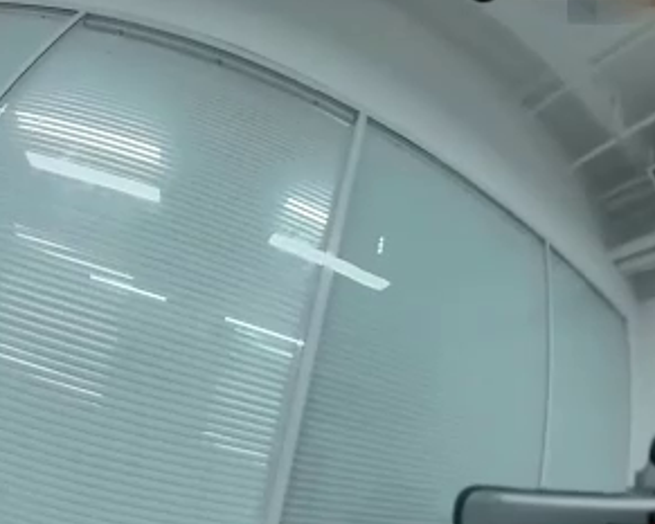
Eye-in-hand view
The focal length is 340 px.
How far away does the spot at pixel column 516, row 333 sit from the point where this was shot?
138.2 cm
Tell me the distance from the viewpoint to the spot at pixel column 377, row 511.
80.2 cm
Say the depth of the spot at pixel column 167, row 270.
85.2 cm
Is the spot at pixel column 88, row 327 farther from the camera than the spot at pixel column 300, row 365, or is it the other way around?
The spot at pixel column 300, row 365
